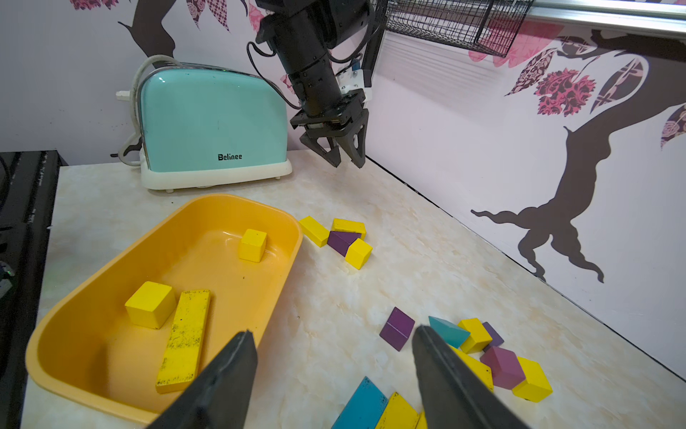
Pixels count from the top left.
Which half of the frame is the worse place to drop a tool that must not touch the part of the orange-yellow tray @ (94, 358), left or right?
left

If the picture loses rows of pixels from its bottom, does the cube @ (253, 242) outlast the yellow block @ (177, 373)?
yes

